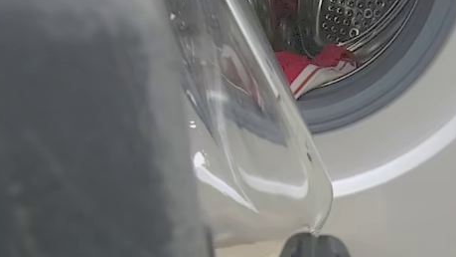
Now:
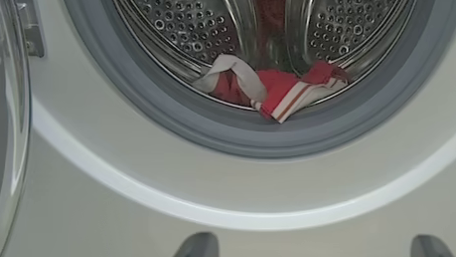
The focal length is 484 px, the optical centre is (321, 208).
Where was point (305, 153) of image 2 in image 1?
[313, 132]
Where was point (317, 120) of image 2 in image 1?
[326, 100]
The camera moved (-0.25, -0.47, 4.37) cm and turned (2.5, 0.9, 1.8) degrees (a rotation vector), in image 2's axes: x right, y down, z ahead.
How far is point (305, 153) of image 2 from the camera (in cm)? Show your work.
Same point in image 1: (313, 132)
Lens distortion: small
Without the rotation = (313, 132) rotated by (-2.5, -0.9, -1.8) degrees = (303, 154)
Disparity in x = 303 - 305 = -2 px, too small to triangulate
Depth by eye ≈ 47.3 cm
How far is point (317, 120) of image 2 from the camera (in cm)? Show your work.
Same point in image 1: (326, 100)
Lens distortion: small
Without the rotation = (326, 100) rotated by (-2.5, -0.9, -1.8) degrees = (315, 122)
Disparity in x = 315 - 317 = -2 px, too small to triangulate
Depth by eye ≈ 46.6 cm
